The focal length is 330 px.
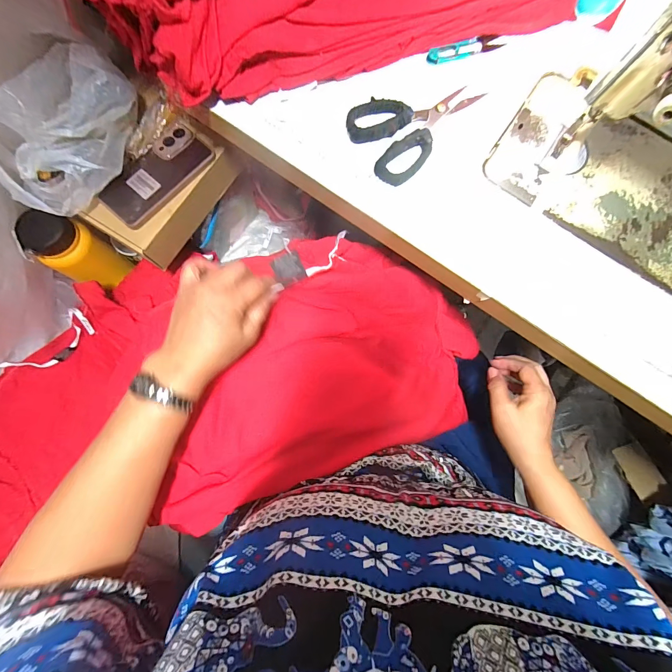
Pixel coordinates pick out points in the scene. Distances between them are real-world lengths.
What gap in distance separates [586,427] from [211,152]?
3.701 feet

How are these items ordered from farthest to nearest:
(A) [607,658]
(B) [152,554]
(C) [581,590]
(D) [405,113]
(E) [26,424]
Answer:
(E) [26,424], (B) [152,554], (D) [405,113], (C) [581,590], (A) [607,658]

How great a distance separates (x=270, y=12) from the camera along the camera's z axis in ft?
1.102

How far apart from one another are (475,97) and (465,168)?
90 millimetres

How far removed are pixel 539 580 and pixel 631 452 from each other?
3.021 feet

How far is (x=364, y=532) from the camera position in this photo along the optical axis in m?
0.226

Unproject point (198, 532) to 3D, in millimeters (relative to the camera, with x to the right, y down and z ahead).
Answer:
(-144, 206, 346)

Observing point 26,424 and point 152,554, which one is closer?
point 152,554

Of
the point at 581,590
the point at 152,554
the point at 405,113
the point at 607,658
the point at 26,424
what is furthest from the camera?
the point at 26,424

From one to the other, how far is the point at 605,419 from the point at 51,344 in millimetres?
1346

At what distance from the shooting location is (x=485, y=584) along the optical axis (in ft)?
0.672

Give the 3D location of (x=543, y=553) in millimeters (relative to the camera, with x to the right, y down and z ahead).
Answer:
(139, 145, 221)

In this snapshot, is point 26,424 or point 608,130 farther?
point 26,424

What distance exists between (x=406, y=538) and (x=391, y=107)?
0.428m

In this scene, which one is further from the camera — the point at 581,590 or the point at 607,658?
the point at 581,590

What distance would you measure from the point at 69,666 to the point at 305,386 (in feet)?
0.859

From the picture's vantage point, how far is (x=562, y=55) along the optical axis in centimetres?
40.5

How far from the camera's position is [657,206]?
38.0 cm

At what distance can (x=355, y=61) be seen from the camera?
14.90 inches

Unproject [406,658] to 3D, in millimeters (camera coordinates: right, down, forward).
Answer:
(36, 166, 170)

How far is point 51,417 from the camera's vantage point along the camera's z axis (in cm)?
67.0

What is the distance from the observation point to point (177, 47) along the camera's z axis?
32.4 cm

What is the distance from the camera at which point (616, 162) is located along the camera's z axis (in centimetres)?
38.8
